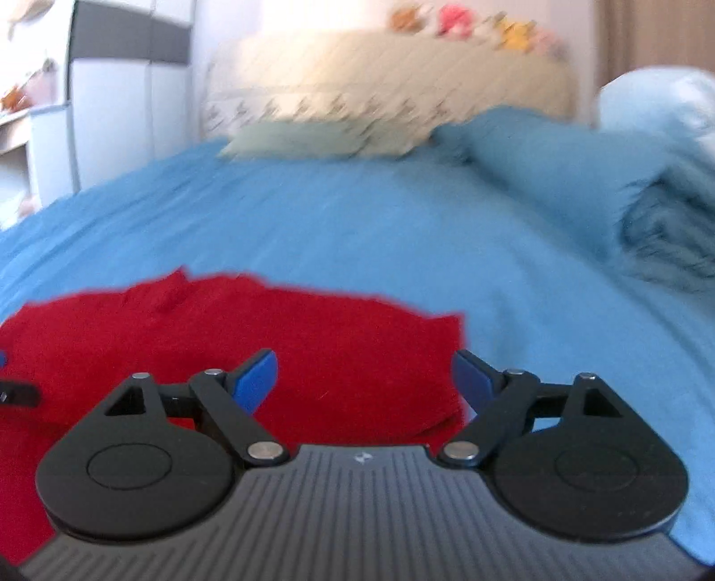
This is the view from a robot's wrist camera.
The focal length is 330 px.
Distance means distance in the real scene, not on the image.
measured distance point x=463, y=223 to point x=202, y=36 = 1.76m
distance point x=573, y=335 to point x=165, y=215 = 0.61m
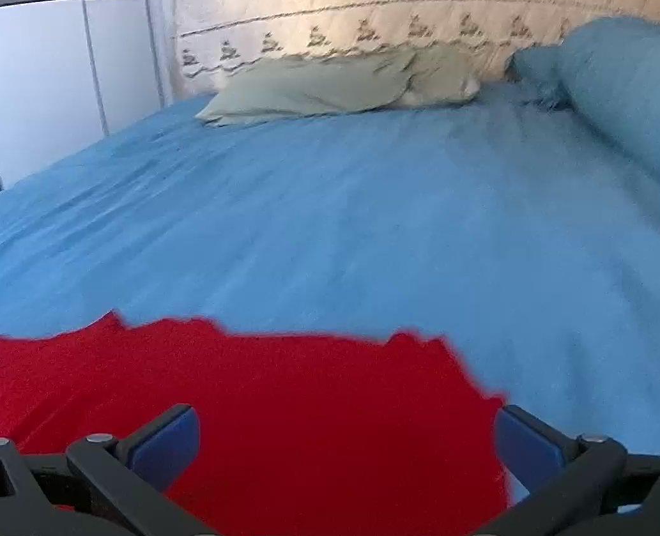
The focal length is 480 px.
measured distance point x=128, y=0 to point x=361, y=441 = 1.75m
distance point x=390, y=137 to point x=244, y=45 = 0.93m
